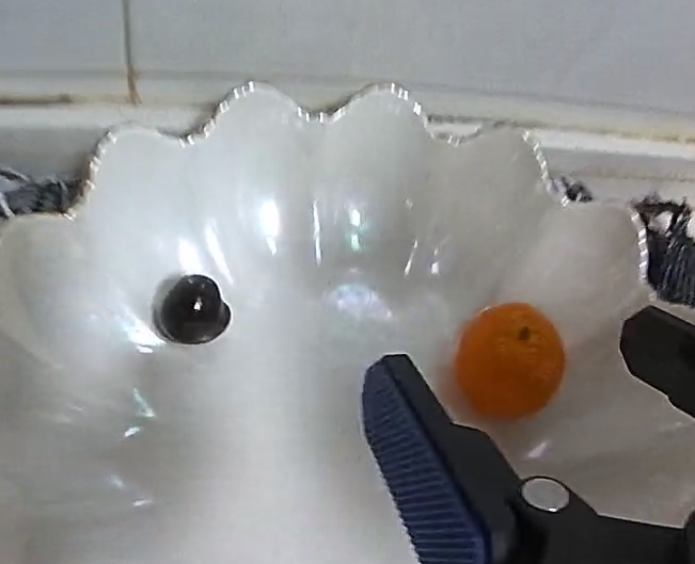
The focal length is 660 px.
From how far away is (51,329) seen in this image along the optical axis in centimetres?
21.5

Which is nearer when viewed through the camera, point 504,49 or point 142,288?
point 142,288

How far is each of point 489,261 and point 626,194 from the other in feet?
0.43

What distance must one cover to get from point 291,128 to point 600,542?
0.762 ft

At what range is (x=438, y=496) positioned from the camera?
0.301 feet

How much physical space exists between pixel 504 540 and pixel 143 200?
0.21 metres

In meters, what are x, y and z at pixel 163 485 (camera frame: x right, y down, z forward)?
(-0.064, 0.077, 0.229)

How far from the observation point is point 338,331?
28.6cm

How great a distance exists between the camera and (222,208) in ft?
0.89

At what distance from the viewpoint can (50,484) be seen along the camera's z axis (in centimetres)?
19.4

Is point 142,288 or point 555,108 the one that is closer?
point 142,288

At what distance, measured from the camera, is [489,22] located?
28.5 centimetres

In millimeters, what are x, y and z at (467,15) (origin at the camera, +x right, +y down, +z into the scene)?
(60, -117, 279)

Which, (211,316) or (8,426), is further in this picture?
(211,316)

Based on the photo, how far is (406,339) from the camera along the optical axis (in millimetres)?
290

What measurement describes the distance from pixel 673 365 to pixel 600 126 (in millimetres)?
234

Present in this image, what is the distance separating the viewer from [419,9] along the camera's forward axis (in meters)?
0.27
